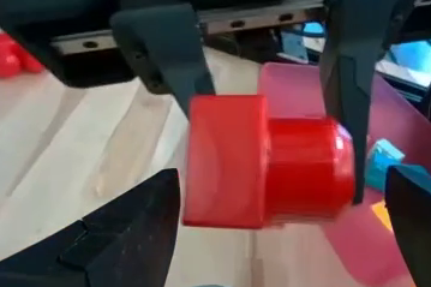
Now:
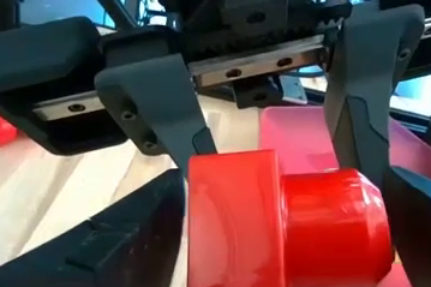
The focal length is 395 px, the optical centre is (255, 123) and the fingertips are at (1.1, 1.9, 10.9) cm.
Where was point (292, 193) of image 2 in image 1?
[277, 133]
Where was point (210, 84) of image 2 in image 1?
[215, 33]
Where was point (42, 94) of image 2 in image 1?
[59, 29]
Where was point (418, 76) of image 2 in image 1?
[408, 41]
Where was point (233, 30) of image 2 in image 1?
out of view
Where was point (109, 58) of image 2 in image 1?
[123, 0]
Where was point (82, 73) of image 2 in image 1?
[96, 13]
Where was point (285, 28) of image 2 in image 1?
out of view
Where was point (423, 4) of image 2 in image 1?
out of view
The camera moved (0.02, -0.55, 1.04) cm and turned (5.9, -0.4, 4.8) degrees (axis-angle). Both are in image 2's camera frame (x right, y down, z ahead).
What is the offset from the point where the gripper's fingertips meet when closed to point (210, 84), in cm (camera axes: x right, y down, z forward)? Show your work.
In image 1: (215, 33)
Lens distortion: small
Corrected for the turn = (215, 33) rotated by (-5.9, 0.4, -4.8) degrees = (213, 78)
Parallax in y = 78 - 84 = -6 px, too small to triangulate
Depth by eye ≈ 15.5 cm
Right of the camera = (x - centre x) · depth / focal length = (210 - 255) · 15.5 / 395 = -1.8 cm
Down from the camera = (y - centre y) · depth / focal length = (84 - 123) · 15.5 / 395 = -1.5 cm
From the fingertips = (right, down, depth) - fingertips = (-1.8, -1.5, 15.5) - (1.1, 1.9, 10.9) = (-2.9, -3.4, 4.6) cm
Between the fingers? no
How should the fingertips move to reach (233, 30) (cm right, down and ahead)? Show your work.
In image 1: out of view, so can't triangulate
Depth by eye ≈ 14.1 cm
Right of the camera = (x - centre x) · depth / focal length = (233 - 255) · 14.1 / 395 = -0.8 cm
Down from the camera = (y - centre y) · depth / focal length = (30 - 123) · 14.1 / 395 = -3.3 cm
From the fingertips = (right, down, depth) - fingertips = (-0.8, -3.3, 14.1) - (1.1, 1.9, 10.9) = (-1.9, -5.2, 3.2) cm
Between the fingers? no
